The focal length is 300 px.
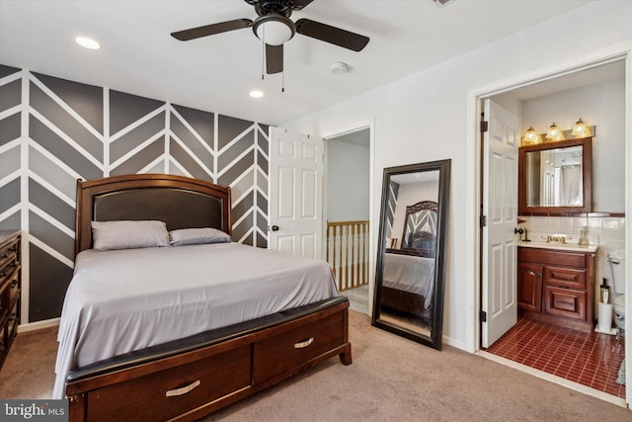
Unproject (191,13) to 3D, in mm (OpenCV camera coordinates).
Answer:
(-849, -1342, 2051)

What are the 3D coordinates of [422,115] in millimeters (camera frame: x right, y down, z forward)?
(1004, -906, 2855)

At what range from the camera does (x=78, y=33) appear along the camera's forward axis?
227 centimetres

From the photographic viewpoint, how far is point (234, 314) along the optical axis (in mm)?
1766

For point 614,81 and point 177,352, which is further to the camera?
point 614,81

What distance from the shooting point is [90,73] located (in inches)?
116

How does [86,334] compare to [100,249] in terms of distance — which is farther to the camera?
[100,249]

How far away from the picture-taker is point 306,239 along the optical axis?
12.8 ft

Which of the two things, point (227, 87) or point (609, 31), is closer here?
point (609, 31)

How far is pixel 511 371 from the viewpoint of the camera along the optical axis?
2.19 metres

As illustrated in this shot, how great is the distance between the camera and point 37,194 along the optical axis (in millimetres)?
2936

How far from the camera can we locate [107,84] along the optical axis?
3.20 meters

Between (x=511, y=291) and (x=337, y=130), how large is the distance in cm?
255

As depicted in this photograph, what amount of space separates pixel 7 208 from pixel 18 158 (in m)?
0.47

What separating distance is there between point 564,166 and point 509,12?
2194 millimetres

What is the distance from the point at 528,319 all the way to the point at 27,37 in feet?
17.2

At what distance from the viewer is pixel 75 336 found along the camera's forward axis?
1.29m

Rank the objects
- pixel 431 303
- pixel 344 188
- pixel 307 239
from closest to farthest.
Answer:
pixel 431 303, pixel 307 239, pixel 344 188

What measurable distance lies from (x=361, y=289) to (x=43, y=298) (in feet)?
12.3

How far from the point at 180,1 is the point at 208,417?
2.51 metres

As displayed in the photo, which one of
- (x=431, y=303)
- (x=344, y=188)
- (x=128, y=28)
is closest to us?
(x=128, y=28)

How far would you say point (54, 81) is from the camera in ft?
9.94

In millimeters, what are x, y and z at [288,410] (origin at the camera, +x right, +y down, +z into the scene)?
(-156, 1149, 1738)
